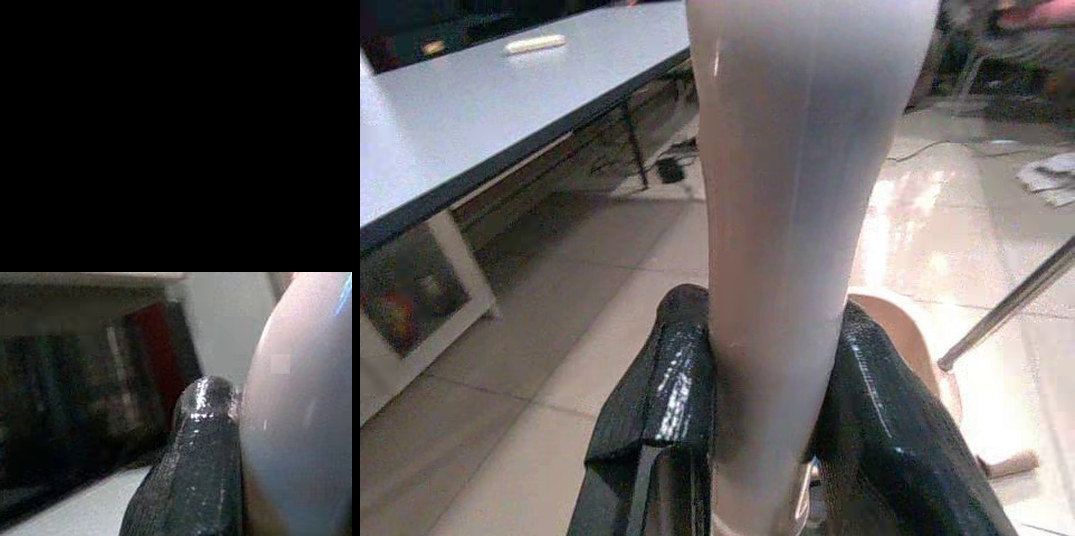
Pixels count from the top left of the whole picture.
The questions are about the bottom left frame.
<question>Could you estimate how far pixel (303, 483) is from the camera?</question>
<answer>6.6 cm</answer>
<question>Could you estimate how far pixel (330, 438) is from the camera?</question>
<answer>6.3 cm</answer>
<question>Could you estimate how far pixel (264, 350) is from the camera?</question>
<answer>7.0 cm</answer>
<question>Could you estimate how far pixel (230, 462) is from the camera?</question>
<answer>7.0 cm</answer>
